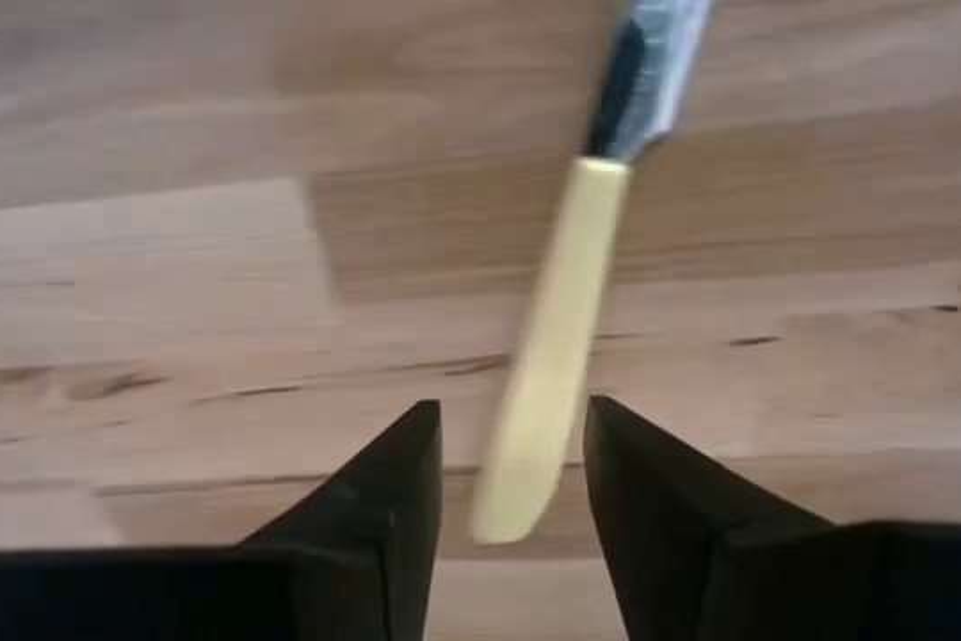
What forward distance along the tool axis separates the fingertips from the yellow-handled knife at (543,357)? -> 0.028 meters
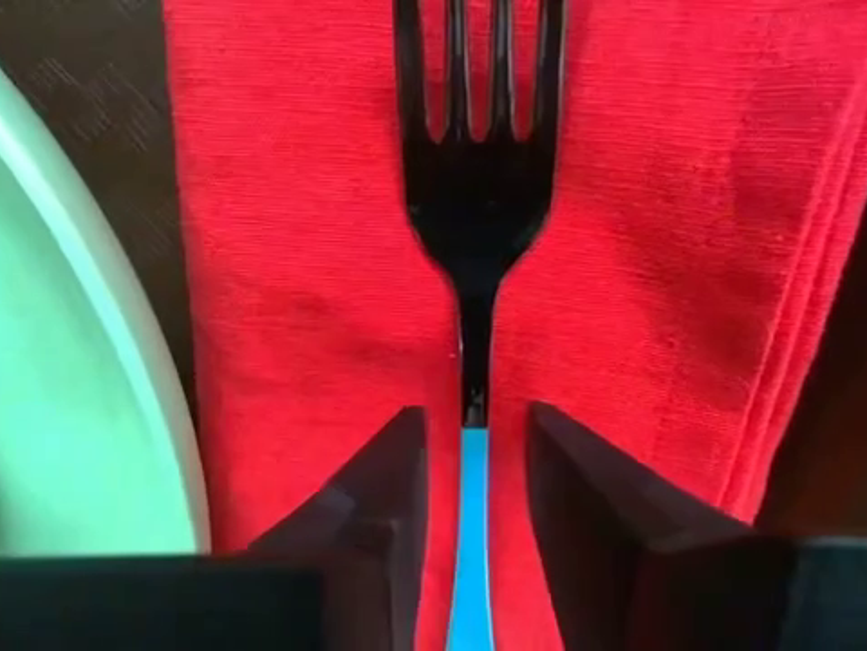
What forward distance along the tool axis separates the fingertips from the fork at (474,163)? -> 0.007 meters
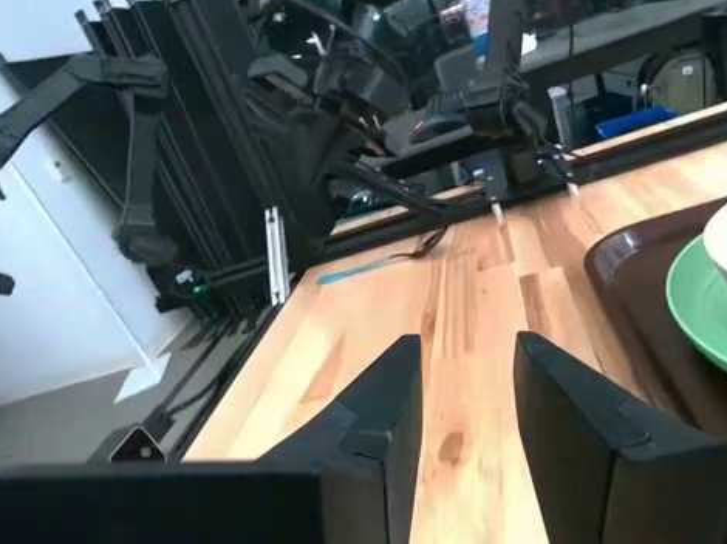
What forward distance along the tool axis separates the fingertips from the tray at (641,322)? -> 0.246 meters
